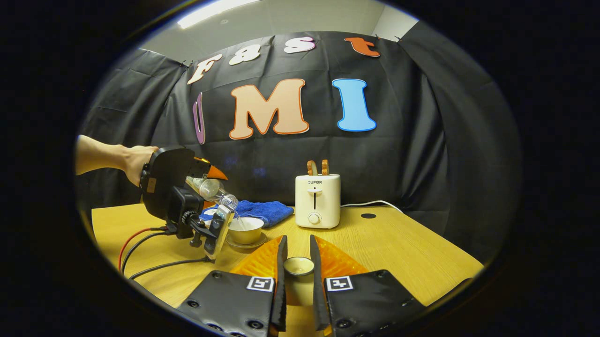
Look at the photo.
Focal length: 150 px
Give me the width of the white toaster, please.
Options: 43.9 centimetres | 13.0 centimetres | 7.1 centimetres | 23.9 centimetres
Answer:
13.0 centimetres
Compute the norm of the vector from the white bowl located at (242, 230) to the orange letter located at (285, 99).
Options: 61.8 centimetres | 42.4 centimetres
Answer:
61.8 centimetres
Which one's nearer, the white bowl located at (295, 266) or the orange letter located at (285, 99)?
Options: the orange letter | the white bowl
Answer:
the white bowl
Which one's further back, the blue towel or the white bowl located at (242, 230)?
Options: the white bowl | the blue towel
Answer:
the blue towel
